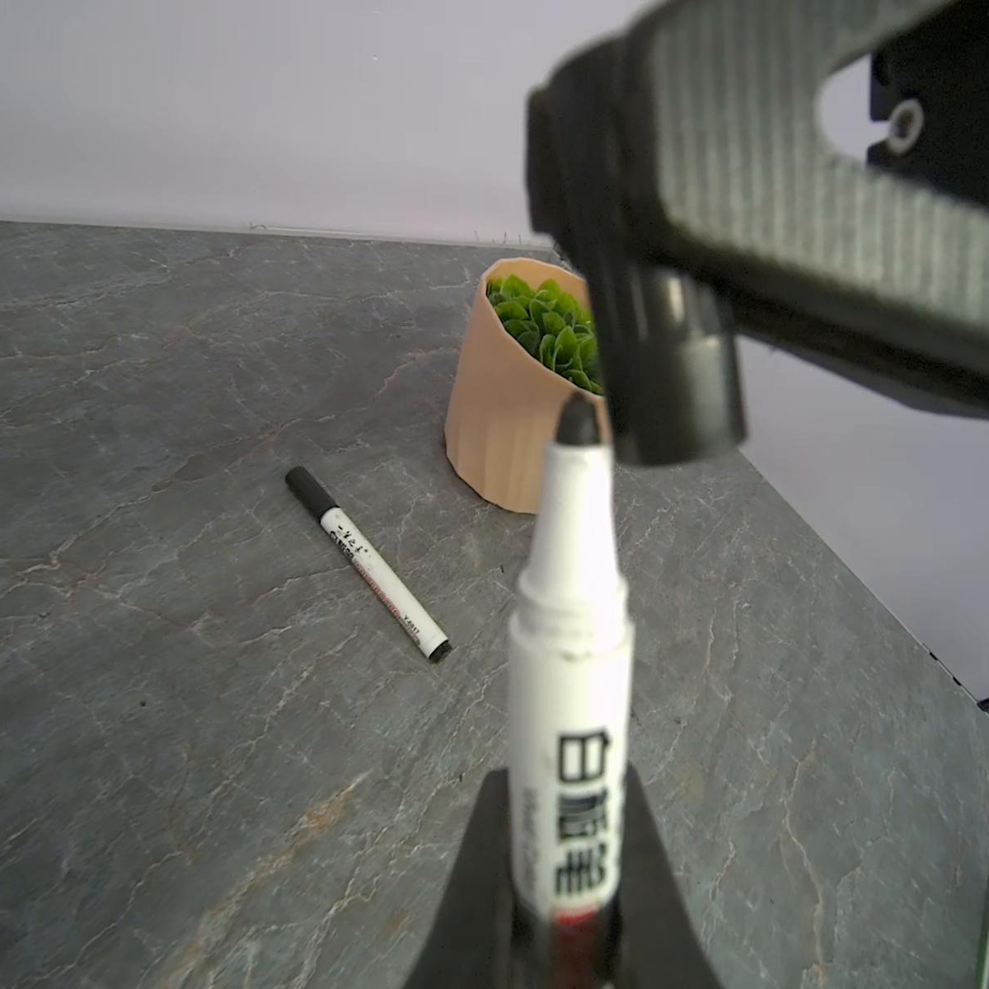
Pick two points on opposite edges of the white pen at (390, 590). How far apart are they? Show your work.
True size ≈ 13.6 cm
Endpoints: (292, 469), (444, 656)
Size in pixels = √((444 - 292)² + (656 - 469)²) = 241 px
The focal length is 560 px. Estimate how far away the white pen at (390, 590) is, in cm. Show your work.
Distance from the camera = focal length × true size / size in pixels = 560 × 13.6 / 241 = 31.6 cm
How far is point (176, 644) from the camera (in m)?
0.254
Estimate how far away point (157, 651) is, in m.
0.249
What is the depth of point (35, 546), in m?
0.253
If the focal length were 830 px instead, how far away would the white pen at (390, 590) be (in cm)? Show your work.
Distance from the camera = focal length × true size / size in pixels = 830 × 13.6 / 241 = 46.8 cm
